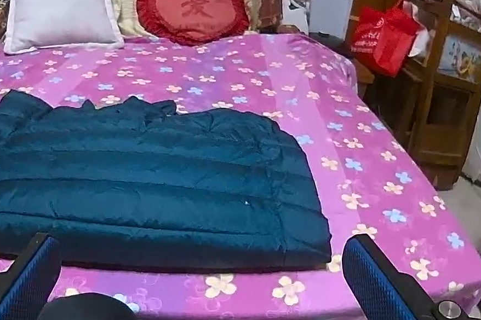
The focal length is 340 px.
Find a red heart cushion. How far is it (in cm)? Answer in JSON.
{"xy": [189, 13], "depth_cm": 125.6}
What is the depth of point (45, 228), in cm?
33.5
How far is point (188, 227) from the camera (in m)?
0.352
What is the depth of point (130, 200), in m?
0.360
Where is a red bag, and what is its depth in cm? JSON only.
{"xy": [384, 38], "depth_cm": 119.2}
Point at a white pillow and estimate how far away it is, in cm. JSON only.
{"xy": [58, 8], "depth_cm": 103.4}
